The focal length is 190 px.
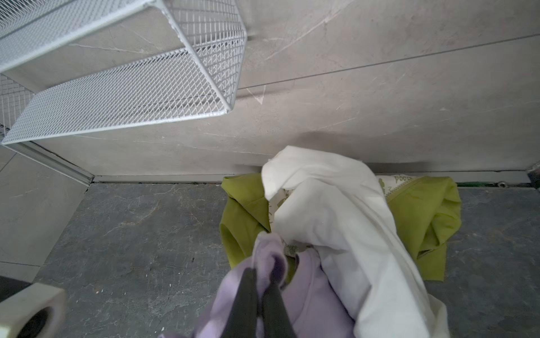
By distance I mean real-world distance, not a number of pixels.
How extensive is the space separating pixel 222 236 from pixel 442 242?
1.144 ft

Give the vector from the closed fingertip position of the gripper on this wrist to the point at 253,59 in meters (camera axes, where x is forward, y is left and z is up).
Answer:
(0.153, 0.006, 0.184)

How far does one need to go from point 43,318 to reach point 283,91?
1.005 feet

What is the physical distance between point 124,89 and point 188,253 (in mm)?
328

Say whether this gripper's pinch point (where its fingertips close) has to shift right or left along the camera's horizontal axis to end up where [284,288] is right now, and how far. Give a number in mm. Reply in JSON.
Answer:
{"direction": "right", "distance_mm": 19}

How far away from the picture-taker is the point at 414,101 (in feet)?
0.851

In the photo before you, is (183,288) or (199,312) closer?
(199,312)

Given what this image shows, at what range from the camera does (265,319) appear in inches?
2.51

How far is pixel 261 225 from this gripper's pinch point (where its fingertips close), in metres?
0.257

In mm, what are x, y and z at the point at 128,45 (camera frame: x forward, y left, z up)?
(259, 178, 158)

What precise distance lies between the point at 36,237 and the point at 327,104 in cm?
91.3

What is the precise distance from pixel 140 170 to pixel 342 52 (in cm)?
62.3

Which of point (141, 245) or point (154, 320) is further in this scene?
point (141, 245)

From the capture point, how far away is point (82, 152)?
22.38 inches

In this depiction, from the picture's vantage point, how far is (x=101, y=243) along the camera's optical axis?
51.9 cm

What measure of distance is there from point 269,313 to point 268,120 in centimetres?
29.6

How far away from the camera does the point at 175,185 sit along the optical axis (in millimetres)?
540

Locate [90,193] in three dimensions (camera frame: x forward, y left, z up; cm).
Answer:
(64.3, 57.3, -7.7)

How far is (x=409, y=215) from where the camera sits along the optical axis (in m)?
0.286

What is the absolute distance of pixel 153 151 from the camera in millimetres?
492

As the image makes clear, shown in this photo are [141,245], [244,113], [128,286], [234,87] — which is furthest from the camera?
[141,245]

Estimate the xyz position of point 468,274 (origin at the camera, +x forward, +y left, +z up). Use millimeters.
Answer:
(277, -306, -145)

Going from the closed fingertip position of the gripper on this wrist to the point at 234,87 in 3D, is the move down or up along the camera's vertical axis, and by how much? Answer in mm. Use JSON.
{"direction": "up", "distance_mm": 121}

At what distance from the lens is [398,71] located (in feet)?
0.755

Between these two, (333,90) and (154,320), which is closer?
(333,90)

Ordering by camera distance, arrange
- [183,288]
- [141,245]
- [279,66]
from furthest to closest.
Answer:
[141,245] > [183,288] > [279,66]

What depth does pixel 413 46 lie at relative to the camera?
8.14 inches
